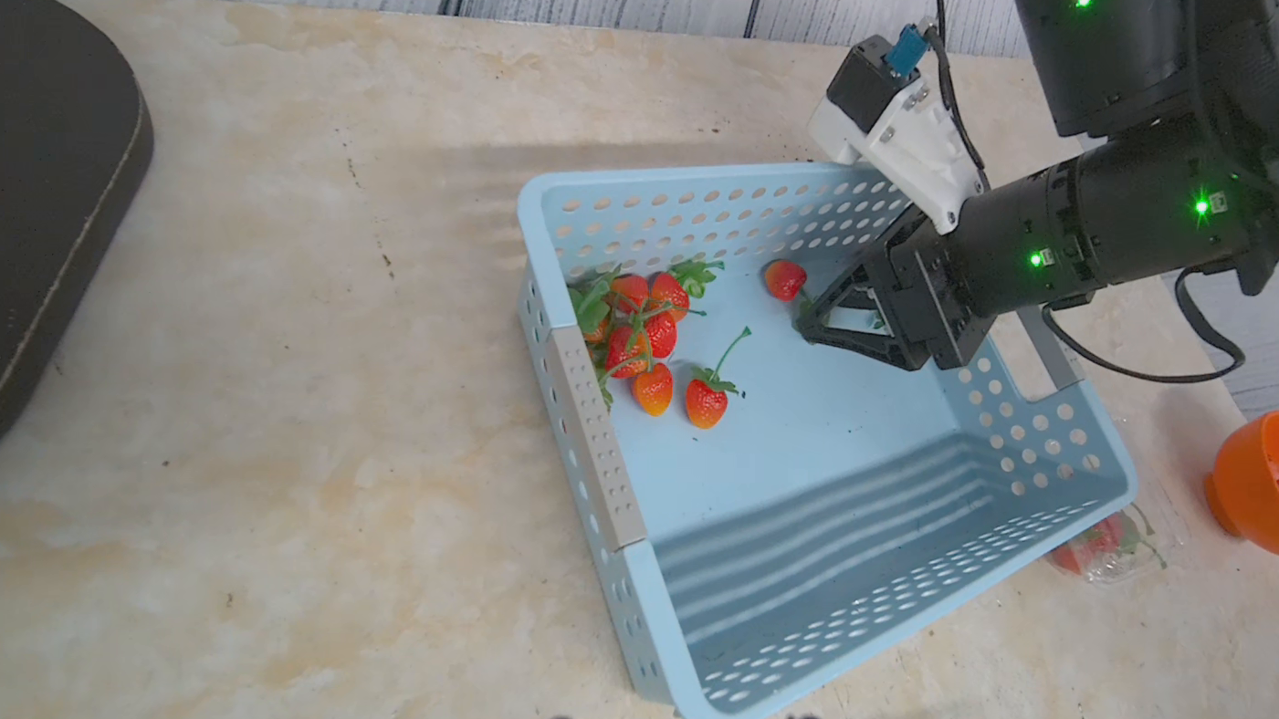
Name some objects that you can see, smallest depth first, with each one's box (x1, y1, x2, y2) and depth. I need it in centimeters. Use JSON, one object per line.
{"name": "red strawberry", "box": [606, 324, 651, 380], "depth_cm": 30.1}
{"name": "red strawberry", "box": [633, 364, 675, 416], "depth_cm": 30.4}
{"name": "red strawberry", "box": [686, 327, 751, 429], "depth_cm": 31.4}
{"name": "red strawberry", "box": [645, 311, 677, 360], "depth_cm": 31.6}
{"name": "red strawberry", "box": [611, 275, 649, 314], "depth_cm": 31.6}
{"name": "red strawberry", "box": [649, 273, 690, 320], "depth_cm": 32.7}
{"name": "clear plastic tray", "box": [1047, 485, 1184, 586], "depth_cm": 44.6}

